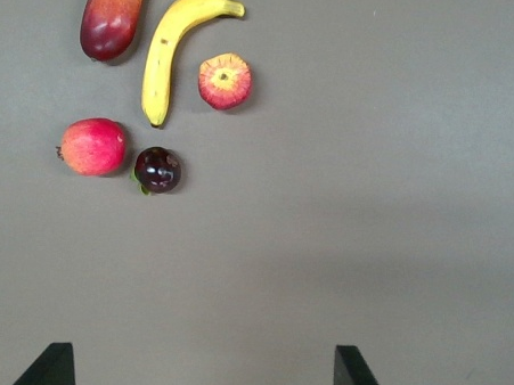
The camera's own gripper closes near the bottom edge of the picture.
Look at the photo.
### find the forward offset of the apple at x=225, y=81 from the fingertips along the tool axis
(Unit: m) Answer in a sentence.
Looking down the gripper's axis, the fingertips are behind the apple at x=225, y=81 by 0.384 m.

